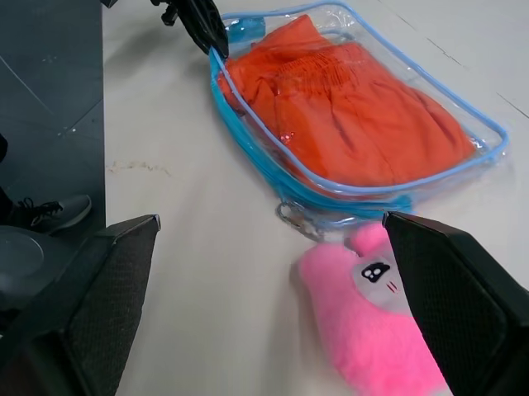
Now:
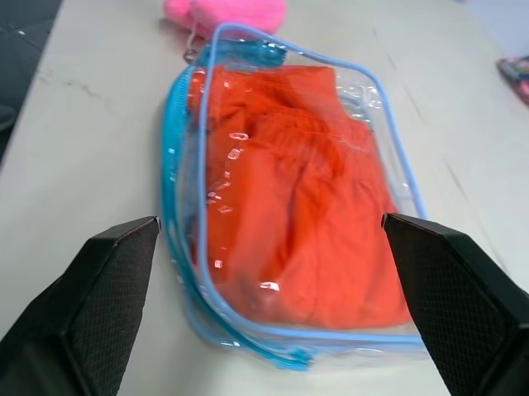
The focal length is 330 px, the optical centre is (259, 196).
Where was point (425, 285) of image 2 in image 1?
on the gripper
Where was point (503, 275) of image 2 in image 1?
on the gripper
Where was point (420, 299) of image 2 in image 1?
on the gripper
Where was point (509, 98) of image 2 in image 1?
out of view
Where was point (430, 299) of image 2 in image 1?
on the gripper
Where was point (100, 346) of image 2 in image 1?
on the gripper
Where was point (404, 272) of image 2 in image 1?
on the gripper
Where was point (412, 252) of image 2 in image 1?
on the gripper
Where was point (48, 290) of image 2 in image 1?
on the gripper
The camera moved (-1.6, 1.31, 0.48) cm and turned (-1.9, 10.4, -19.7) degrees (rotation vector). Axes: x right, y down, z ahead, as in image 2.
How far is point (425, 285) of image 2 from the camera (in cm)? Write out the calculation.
In image 1: it moves with the camera, so can't triangulate
Estimated depth: about 8.0 cm
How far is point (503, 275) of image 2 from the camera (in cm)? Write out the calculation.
In image 1: it moves with the camera, so can't triangulate
Estimated depth: about 6.3 cm
